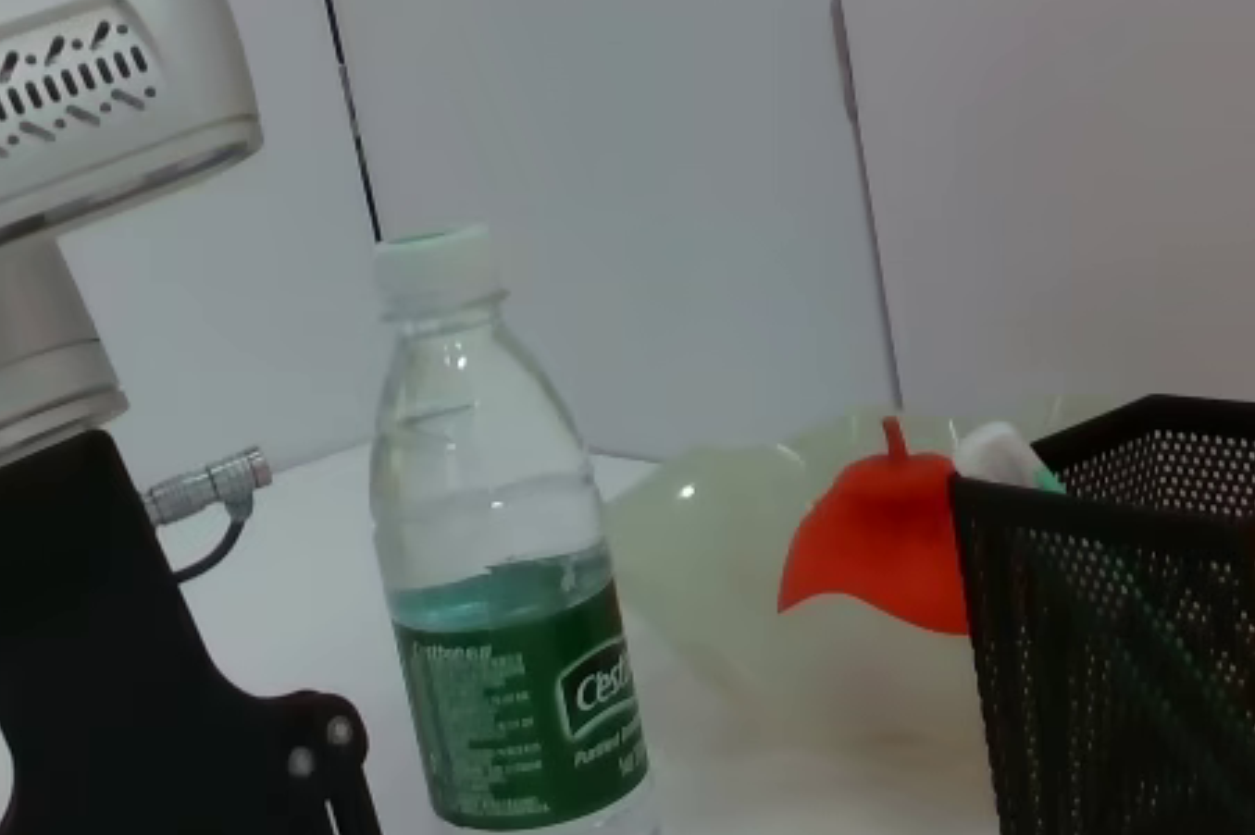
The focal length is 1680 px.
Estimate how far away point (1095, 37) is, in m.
0.592
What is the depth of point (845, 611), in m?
0.453
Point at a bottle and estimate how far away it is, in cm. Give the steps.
Position in the image: (484, 495)
Edge pixels: (387, 600), (610, 555)
Apparent span = sqrt((610 - 387)^2 + (600 - 555)^2) = 227 px
Real span ≈ 5.8 cm
Distance = focal length * real span / apparent span = 1680 * 5.8 / 227 = 42.9 cm
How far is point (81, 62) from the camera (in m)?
0.297
